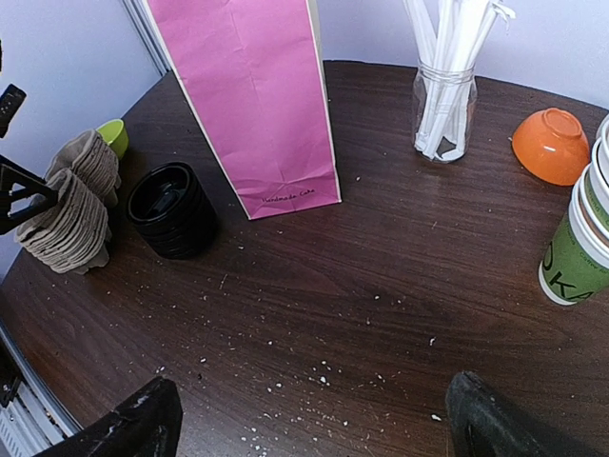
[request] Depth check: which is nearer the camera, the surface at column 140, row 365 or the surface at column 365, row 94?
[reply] The surface at column 140, row 365
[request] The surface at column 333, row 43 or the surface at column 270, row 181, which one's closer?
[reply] The surface at column 270, row 181
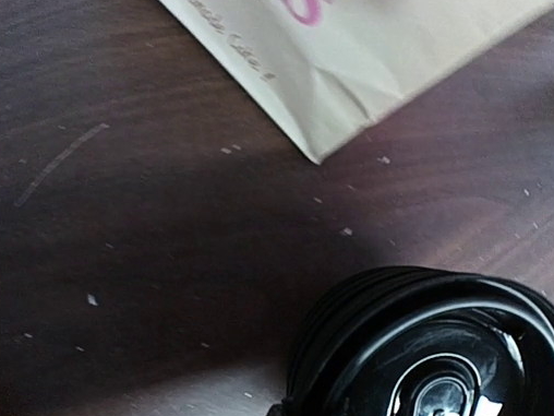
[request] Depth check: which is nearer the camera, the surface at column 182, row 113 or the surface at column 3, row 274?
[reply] The surface at column 3, row 274
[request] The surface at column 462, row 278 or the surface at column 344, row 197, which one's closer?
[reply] The surface at column 462, row 278
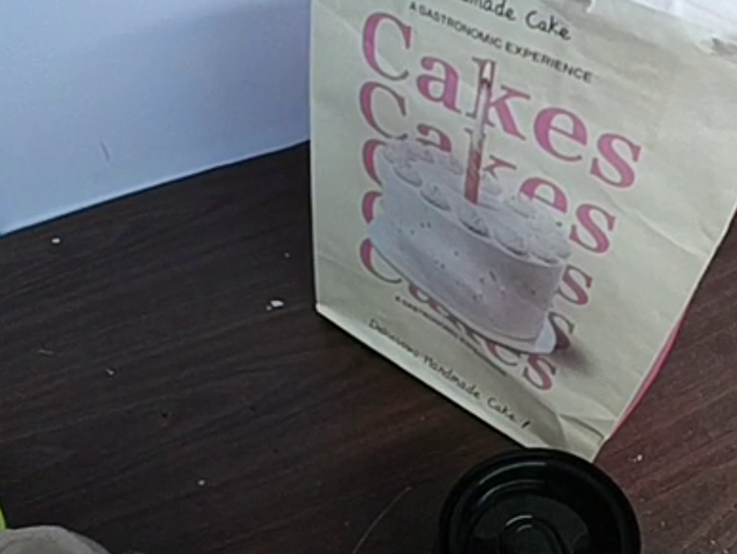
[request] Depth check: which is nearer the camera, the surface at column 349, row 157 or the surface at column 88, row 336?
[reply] The surface at column 349, row 157
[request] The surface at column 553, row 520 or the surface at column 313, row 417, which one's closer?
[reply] The surface at column 553, row 520
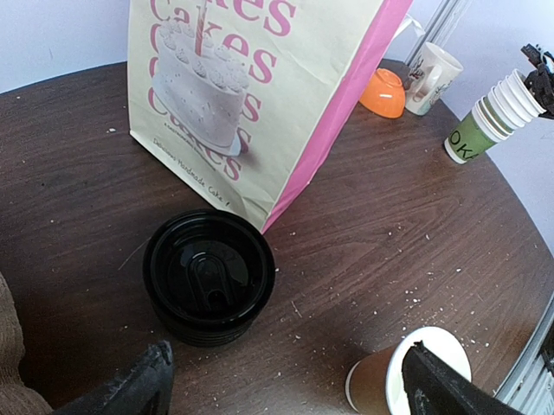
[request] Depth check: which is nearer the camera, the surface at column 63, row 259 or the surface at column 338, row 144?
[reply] The surface at column 63, row 259
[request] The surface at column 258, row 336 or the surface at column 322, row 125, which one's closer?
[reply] The surface at column 322, row 125
